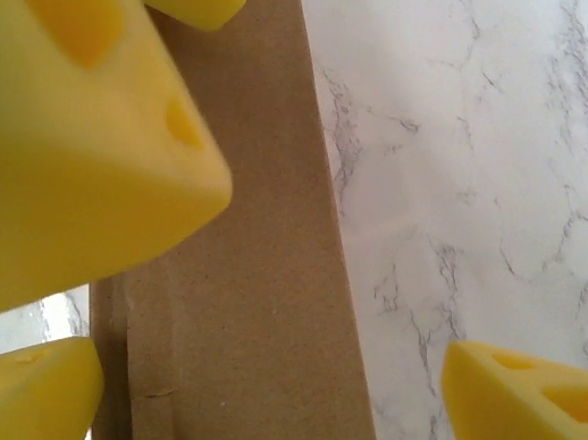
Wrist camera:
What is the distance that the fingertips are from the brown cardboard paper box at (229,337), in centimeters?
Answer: 1.0 cm
